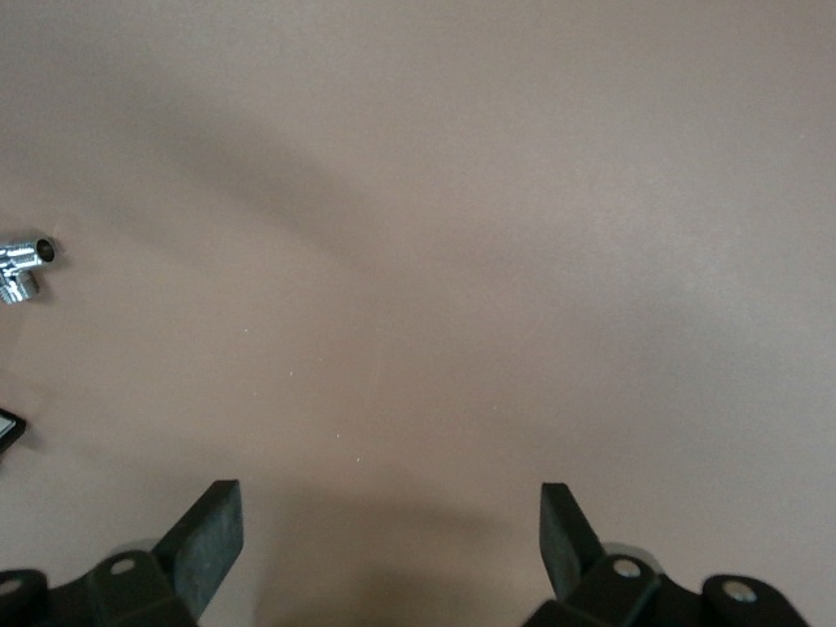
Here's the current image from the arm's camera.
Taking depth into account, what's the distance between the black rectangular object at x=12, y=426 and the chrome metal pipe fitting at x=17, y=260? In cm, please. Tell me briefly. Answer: 13.2cm or so.
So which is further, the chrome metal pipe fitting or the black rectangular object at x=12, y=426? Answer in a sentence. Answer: The black rectangular object is farther.
